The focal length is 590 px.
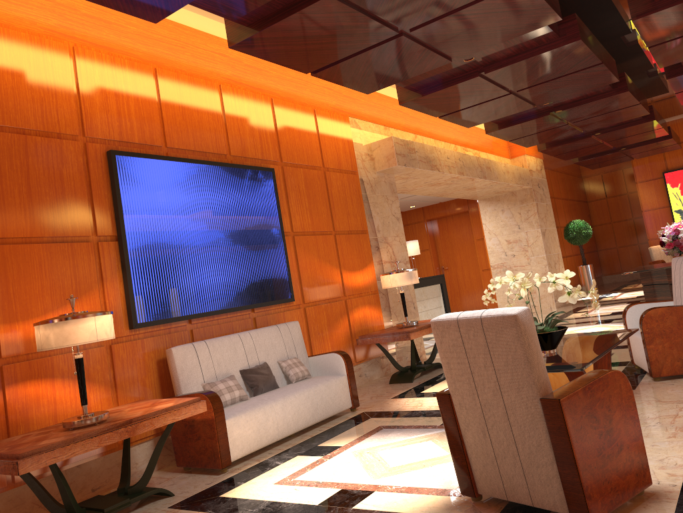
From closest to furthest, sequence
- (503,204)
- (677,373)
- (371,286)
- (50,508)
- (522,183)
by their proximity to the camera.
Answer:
(50,508), (677,373), (371,286), (522,183), (503,204)

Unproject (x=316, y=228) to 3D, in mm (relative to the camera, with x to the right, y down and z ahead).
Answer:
(-293, -47, 6928)

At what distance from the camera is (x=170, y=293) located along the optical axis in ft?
16.4

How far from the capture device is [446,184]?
1064 centimetres

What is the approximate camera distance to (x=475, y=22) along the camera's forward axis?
5195 millimetres

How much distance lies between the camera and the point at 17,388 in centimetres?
391

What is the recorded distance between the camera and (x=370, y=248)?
782cm

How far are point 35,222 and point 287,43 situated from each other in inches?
95.4

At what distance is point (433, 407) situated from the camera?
5.28 metres

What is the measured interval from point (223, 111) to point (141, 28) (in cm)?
110

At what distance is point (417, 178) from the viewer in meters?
9.55

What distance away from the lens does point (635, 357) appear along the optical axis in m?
5.27

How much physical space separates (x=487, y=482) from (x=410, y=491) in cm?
57

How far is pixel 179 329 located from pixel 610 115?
7.99 m

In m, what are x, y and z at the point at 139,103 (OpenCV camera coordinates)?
(-1.77, -1.13, 5.17)

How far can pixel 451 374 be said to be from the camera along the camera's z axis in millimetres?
2914

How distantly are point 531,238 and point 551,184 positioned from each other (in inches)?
128

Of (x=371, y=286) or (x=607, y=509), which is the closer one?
(x=607, y=509)

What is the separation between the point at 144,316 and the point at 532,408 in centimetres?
325

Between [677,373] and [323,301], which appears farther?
[323,301]

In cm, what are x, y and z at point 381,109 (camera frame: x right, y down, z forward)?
(59, -185, 886)

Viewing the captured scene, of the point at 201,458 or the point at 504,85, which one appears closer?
the point at 201,458

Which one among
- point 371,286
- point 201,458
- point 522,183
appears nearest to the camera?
point 201,458
